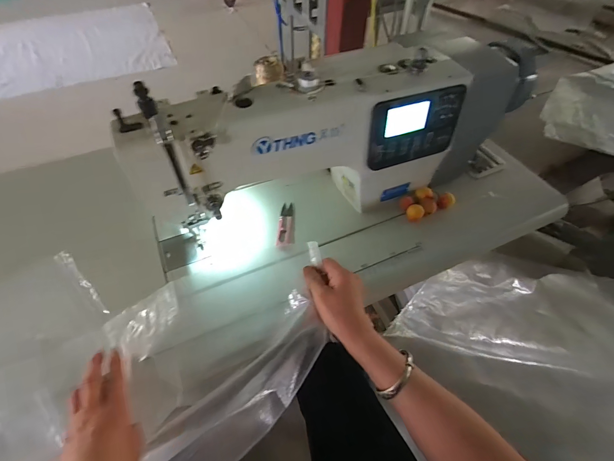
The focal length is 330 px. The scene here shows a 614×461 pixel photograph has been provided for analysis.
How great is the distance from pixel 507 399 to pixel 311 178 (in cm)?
58.3

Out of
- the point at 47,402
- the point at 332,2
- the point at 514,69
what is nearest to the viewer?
the point at 47,402

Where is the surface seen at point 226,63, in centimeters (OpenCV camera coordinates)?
(-58.7, -121.3, 238.8)

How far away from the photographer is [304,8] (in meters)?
1.566

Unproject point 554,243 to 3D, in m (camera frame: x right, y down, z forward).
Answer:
(0.740, 0.038, 0.983)

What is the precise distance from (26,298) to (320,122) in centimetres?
44.7

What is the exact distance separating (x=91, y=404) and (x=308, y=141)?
1.259ft

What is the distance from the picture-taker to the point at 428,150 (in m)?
0.491

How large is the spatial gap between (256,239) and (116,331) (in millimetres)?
232

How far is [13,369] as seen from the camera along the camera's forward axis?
0.396 m

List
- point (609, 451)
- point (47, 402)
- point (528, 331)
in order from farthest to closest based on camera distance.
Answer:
point (528, 331) → point (609, 451) → point (47, 402)

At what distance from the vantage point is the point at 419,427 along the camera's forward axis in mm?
357

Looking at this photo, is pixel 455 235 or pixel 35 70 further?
pixel 35 70

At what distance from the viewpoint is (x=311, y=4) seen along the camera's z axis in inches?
59.84

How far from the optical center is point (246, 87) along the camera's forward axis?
1.337 feet

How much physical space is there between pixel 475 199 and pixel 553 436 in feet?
1.519

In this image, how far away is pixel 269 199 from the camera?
59.1 cm

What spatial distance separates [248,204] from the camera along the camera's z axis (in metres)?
0.590

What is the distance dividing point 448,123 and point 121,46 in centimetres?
256.5

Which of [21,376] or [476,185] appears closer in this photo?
[21,376]

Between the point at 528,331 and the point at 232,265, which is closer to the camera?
the point at 232,265

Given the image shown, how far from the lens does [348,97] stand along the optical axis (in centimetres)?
40.8

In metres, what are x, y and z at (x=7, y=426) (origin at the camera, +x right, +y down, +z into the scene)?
(-0.342, 0.224, 0.376)
